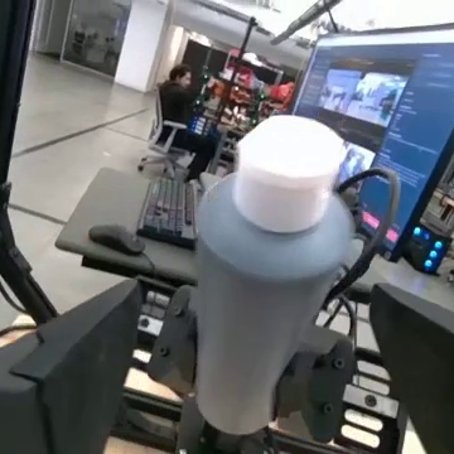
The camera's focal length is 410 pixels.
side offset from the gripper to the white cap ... 1 centimeter to the right
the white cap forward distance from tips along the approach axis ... 2 centimeters
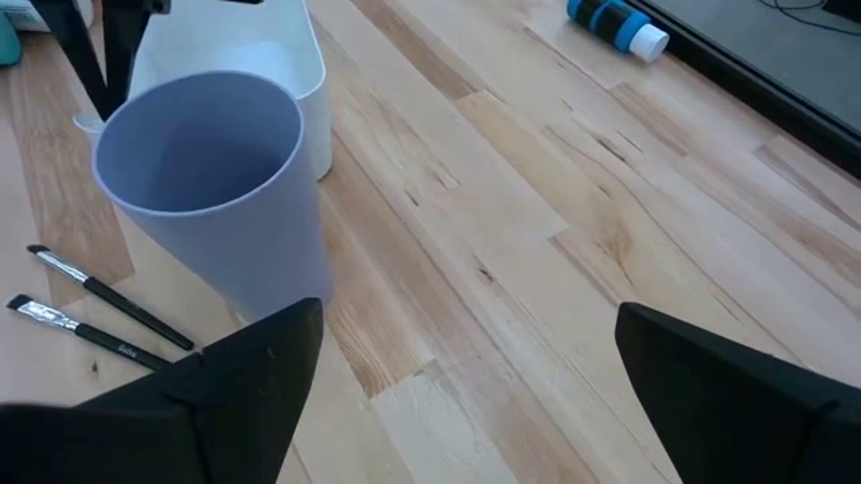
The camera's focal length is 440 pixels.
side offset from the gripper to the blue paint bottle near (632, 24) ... 17 centimeters to the right
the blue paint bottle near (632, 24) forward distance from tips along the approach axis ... 34 centimeters
